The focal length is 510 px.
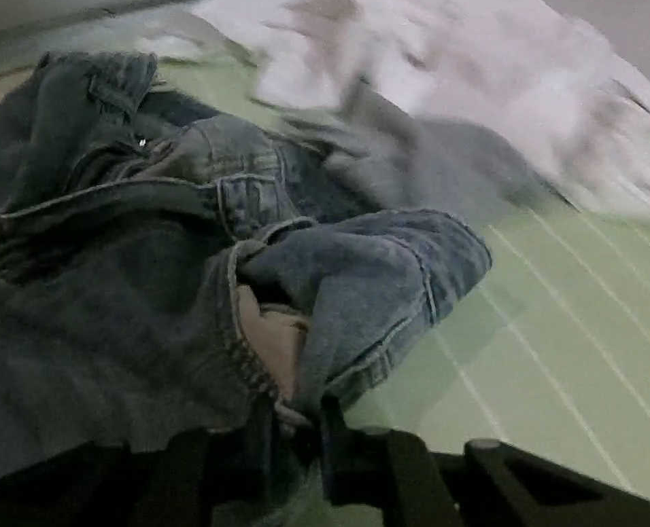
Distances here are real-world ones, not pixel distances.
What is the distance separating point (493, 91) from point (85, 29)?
402 millimetres

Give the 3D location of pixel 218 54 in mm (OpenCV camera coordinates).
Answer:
(-94, -189, 424)

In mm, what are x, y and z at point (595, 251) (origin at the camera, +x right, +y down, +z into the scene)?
(168, -9, 283)

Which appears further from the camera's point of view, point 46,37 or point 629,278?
point 46,37

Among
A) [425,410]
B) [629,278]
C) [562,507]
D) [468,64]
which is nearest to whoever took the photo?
[562,507]

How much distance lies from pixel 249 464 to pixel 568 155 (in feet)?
0.946

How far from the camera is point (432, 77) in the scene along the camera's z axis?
0.382m

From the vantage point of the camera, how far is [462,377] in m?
0.213

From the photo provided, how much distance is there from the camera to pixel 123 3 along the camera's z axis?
447 millimetres

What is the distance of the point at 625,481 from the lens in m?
0.177

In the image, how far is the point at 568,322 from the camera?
0.240 meters

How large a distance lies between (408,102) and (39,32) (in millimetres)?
378

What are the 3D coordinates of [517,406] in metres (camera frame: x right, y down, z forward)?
(0.084, 0.061, 0.203)

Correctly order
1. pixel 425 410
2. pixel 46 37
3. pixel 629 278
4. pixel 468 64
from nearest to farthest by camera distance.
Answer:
pixel 425 410
pixel 629 278
pixel 468 64
pixel 46 37

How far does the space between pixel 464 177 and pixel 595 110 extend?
122mm

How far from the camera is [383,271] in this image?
15.6cm

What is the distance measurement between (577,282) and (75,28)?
1.663ft

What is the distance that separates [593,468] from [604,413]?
0.031 metres

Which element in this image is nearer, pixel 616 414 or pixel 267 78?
pixel 616 414

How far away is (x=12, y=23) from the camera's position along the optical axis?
0.400 metres

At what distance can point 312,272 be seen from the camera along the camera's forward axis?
0.521 ft

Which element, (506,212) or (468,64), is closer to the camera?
(506,212)

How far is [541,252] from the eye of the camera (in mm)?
277
